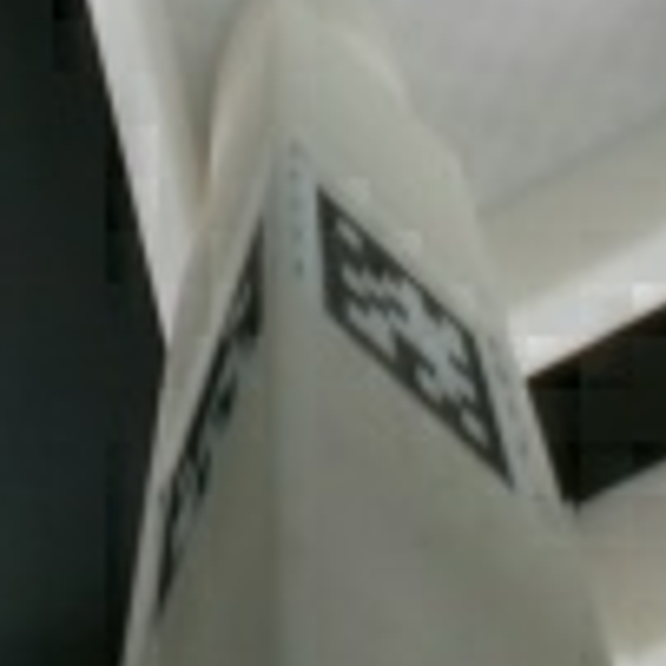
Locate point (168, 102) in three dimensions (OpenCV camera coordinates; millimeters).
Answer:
(-26, -20, 163)

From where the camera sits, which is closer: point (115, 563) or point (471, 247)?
point (471, 247)

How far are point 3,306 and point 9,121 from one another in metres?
0.020

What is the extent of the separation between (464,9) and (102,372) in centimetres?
7.5

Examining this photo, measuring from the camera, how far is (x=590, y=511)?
20.2cm

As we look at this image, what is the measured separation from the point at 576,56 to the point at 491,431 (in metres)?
0.095

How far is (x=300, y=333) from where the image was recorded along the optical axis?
0.085 meters

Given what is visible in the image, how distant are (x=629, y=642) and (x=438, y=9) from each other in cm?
6.9

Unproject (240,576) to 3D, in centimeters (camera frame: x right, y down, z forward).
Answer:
(-0.6, 0.9, 7.2)

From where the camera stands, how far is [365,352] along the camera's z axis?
0.091 meters

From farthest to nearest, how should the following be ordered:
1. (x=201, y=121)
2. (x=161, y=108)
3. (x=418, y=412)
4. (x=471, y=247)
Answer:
1. (x=201, y=121)
2. (x=161, y=108)
3. (x=471, y=247)
4. (x=418, y=412)

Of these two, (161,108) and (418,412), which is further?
(161,108)

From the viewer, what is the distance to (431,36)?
181mm

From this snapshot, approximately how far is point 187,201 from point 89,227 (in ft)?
0.103

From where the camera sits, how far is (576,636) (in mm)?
85

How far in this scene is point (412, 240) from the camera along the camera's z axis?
118 mm

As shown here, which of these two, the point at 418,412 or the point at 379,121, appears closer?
the point at 418,412

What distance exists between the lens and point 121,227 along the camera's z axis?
186 mm

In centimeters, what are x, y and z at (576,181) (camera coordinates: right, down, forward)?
(4.3, -1.5, 18.3)

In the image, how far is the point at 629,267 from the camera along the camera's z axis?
0.531 feet

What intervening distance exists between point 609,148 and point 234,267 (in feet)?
0.319

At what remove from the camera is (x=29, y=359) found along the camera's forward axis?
0.624 feet

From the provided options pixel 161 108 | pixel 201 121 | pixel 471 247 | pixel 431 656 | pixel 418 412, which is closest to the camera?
pixel 431 656
